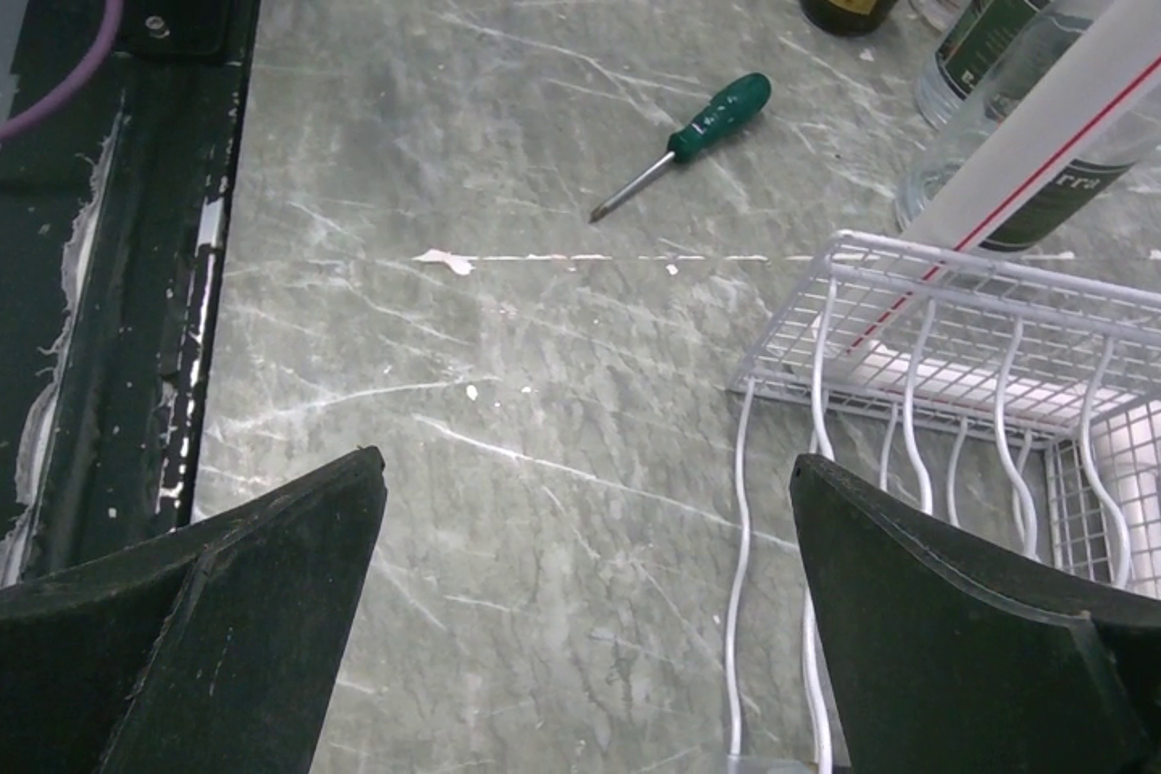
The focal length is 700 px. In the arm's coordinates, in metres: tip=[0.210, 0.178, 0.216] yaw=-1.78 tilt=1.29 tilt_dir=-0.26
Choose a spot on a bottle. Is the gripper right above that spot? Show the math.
Bottle: pixel (1152, 121)
Where the gripper would land: (535, 594)
Gap right in the picture ~ 0.284 m
Gap up in the picture ~ 0.209 m
Picture right, in the arm's axes = (cos(yaw), sin(yaw)) = (cos(-1.78), sin(-1.78)) = (-0.208, -0.978)
Picture up, in the arm's axes = (-sin(yaw), cos(yaw)) = (0.978, -0.208)
Move = gap right * picture right + gap up * picture up = 0.284 * (-0.208, -0.978) + 0.209 * (0.978, -0.208) = (0.145, -0.321) m
Goal = tip + move = (0.210, 0.178) + (0.145, -0.321) = (0.355, -0.143) m
Distance to move = sqrt(0.145**2 + (-0.321)**2) = 0.352 m
Lined up (within 0.02 m)? 0.352 >= 0.02, so no
